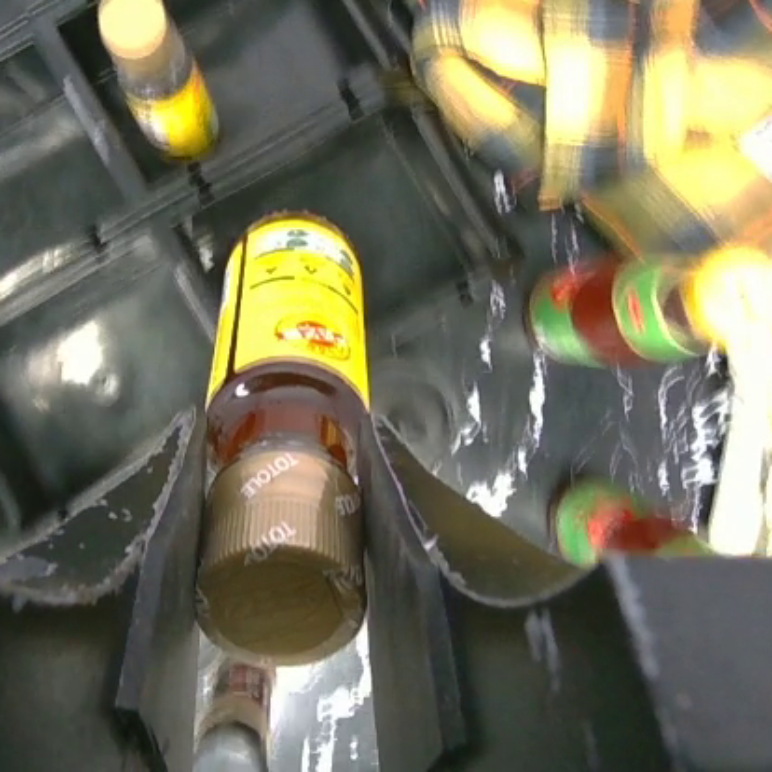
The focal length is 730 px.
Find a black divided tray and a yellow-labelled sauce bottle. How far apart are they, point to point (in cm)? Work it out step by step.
Black divided tray: pixel (47, 258), depth: about 38.2 cm
Yellow-labelled sauce bottle: pixel (163, 82), depth: about 33.3 cm
Difference in the image plane: about 10.2 cm
Depth difference = 38.2 - 33.3 = 4.9 cm
Distance = sqrt(difference in the image plane^2 + depth difference^2) = sqrt(10.2^2 + 4.9^2) = 11.3 cm
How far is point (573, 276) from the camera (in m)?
0.39
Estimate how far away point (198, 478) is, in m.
0.10
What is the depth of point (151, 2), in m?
0.30
